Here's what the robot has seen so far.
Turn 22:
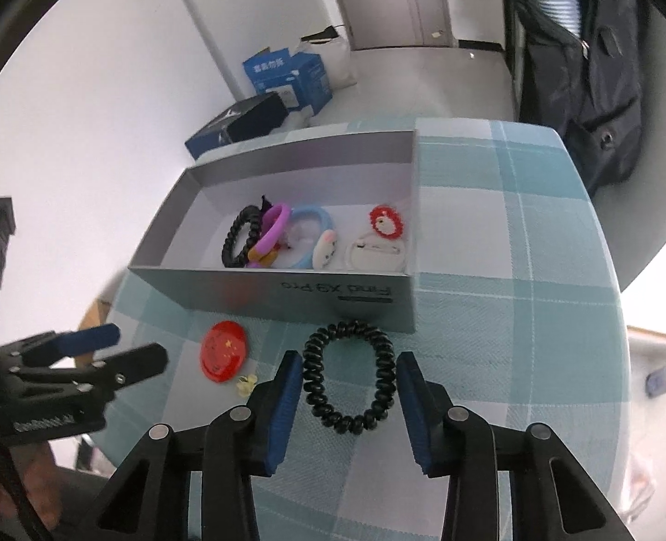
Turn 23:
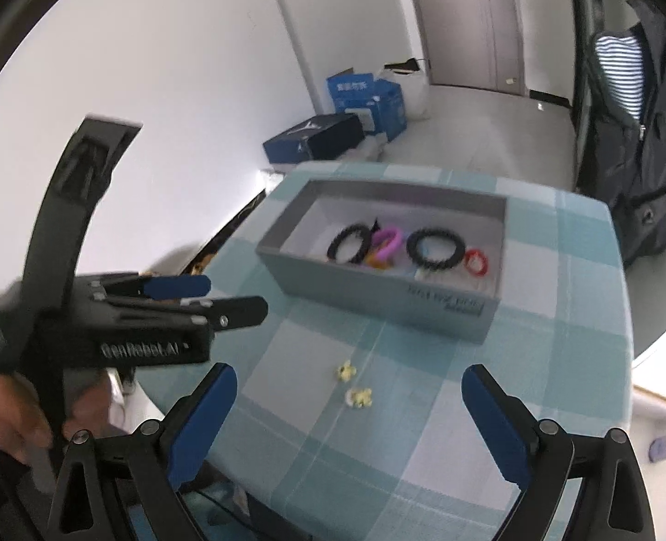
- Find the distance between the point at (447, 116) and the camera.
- approximately 142.7 cm
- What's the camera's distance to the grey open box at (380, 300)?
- approximately 19.4 cm
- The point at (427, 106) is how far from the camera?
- approximately 138.4 cm
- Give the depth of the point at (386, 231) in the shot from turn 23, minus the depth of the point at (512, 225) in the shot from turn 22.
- 8.9 cm
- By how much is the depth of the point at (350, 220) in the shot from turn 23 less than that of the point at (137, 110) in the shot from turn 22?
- 42.4 cm
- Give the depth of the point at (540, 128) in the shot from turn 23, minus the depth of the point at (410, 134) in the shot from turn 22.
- 102.7 cm
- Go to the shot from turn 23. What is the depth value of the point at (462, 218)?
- approximately 22.0 cm
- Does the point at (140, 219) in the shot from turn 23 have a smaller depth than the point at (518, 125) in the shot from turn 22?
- no
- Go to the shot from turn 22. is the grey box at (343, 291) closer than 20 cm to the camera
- yes
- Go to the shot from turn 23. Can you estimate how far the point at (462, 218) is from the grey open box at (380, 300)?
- approximately 10.3 cm
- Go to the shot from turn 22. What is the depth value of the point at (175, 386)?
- approximately 17.3 cm
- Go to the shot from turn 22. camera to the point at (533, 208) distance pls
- approximately 16.2 cm
